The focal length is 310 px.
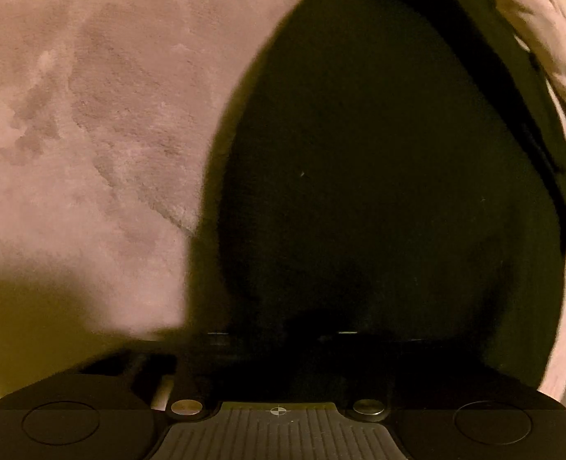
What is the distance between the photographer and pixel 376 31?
0.619 ft

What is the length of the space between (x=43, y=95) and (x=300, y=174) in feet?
0.49

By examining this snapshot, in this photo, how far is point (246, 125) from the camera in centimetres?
15.4

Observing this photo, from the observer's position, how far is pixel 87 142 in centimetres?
12.7

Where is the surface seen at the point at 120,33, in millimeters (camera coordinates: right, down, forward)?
(-89, -111, 128)

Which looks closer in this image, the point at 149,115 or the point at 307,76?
the point at 149,115

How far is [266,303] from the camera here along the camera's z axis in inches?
5.97

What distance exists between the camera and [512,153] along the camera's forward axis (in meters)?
0.27

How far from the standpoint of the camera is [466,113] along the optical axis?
229 mm

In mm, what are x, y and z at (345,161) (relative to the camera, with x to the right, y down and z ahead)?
(36, -39, 171)

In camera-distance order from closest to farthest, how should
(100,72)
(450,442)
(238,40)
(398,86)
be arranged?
1. (450,442)
2. (100,72)
3. (238,40)
4. (398,86)

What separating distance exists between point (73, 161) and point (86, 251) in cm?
4.6

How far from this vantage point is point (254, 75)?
16.0 cm

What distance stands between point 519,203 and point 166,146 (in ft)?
1.11

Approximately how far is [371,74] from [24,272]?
0.24 metres

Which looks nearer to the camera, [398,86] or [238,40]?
[238,40]

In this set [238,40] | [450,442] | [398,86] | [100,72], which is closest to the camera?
[450,442]

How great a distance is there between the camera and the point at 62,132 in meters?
0.12

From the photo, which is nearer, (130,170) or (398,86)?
(130,170)

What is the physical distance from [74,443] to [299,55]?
0.665ft

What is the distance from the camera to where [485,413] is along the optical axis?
0.05m

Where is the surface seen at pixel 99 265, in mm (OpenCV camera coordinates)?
(-91, 16, 133)

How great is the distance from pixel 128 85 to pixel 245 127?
0.07 metres
